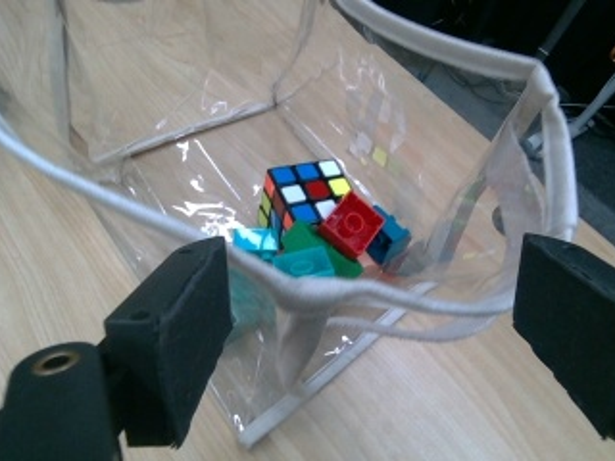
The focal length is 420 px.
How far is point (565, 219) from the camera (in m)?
0.150
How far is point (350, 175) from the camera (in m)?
0.401
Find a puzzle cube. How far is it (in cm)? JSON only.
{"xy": [306, 187], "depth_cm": 30.1}
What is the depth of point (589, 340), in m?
0.073
